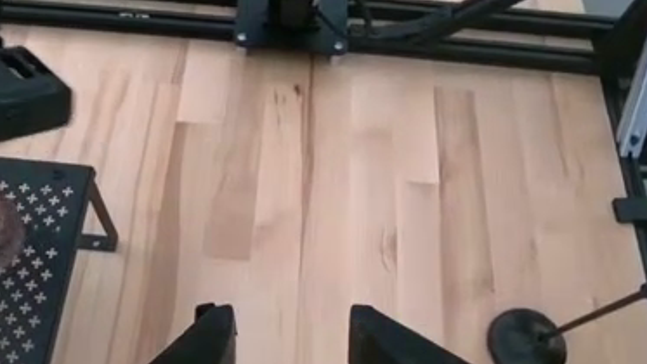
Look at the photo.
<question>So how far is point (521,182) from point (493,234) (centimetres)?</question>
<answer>7.3 centimetres</answer>
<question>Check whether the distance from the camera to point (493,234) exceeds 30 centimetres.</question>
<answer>yes</answer>
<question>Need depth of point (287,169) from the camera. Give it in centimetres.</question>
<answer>58.1 centimetres</answer>
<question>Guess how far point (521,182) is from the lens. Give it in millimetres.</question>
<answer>616 millimetres</answer>
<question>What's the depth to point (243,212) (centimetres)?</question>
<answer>54.7 centimetres</answer>
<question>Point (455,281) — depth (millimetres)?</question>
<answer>546 millimetres</answer>
